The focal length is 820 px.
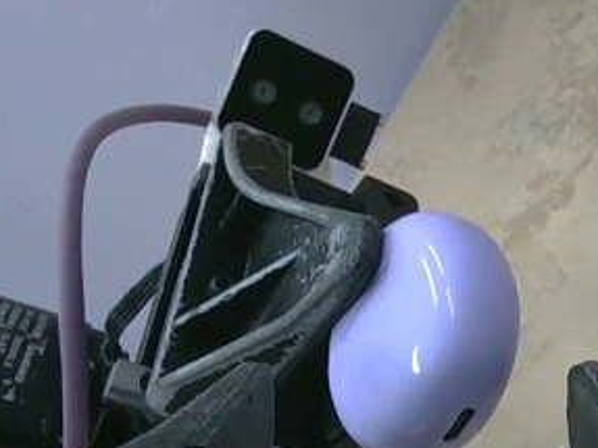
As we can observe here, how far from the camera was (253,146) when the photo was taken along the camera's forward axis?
0.839 feet

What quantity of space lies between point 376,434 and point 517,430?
0.263m

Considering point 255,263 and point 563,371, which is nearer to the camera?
point 255,263

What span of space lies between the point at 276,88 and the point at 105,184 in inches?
18.52

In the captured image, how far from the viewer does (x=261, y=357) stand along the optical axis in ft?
0.603

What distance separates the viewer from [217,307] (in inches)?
8.36

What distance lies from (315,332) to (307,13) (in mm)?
589

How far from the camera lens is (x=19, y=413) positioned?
0.915 ft

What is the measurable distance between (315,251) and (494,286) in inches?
1.91

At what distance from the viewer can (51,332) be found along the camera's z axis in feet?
0.956

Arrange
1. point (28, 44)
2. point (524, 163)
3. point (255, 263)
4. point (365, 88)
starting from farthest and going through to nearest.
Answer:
1. point (365, 88)
2. point (28, 44)
3. point (524, 163)
4. point (255, 263)

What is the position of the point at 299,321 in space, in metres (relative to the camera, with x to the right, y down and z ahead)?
(0.000, 0.021, 0.173)

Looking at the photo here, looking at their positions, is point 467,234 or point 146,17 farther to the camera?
point 146,17

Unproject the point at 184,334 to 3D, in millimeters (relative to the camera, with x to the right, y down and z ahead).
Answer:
(-29, 29, 218)

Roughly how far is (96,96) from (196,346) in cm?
54.1

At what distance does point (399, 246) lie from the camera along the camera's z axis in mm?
156

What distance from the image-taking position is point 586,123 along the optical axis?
0.451 metres

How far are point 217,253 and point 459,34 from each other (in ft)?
1.599

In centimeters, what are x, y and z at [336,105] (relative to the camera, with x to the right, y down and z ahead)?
(1.5, -4.3, 30.5)

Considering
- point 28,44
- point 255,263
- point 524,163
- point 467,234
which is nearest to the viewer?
point 467,234

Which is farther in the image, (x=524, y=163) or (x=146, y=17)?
(x=146, y=17)

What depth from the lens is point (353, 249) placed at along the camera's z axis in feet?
0.525

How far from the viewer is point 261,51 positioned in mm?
294
